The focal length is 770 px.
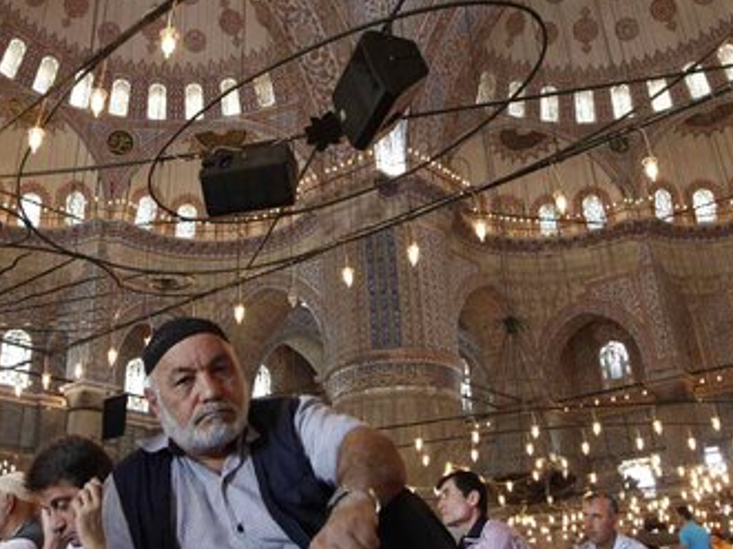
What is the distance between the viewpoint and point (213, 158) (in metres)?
4.91

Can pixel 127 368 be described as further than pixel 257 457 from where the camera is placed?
Yes

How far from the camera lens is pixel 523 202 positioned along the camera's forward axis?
1769 centimetres

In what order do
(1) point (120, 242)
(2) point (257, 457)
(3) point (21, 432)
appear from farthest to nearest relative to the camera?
1. (1) point (120, 242)
2. (3) point (21, 432)
3. (2) point (257, 457)

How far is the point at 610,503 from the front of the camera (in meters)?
3.88

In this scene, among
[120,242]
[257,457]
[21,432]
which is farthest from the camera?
[120,242]

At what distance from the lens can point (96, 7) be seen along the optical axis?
1527 cm

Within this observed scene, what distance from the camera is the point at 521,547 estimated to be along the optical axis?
336cm

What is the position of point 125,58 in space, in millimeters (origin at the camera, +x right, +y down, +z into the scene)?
(-5244, -4619, 16450)

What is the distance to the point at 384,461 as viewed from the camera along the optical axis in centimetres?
116

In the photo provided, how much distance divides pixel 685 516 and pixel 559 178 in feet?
41.6

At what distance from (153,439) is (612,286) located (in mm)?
16037

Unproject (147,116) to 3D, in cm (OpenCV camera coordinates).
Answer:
(-483, -343, 1666)

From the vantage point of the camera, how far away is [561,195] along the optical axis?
17.9 meters

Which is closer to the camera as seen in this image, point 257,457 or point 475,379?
point 257,457

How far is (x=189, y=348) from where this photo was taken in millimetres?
1453

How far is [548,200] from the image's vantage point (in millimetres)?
17839

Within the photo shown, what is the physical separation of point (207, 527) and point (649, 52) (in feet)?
59.0

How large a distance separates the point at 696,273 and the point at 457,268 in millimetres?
5503

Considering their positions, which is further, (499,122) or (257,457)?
(499,122)

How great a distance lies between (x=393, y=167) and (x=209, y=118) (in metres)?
4.92

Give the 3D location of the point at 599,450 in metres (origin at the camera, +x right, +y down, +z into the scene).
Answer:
(4.71, 3.65, 16.16)

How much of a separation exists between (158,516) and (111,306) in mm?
14237
